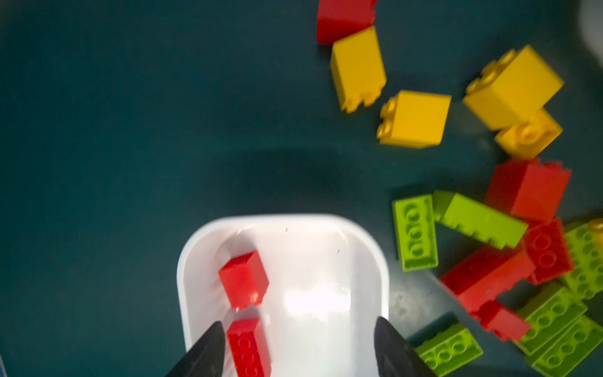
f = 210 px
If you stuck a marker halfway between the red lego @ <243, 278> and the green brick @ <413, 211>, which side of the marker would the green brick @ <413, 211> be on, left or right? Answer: Right.
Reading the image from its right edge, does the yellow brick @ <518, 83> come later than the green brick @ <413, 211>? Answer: No.
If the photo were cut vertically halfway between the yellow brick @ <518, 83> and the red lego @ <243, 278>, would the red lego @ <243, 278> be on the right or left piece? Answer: Left.
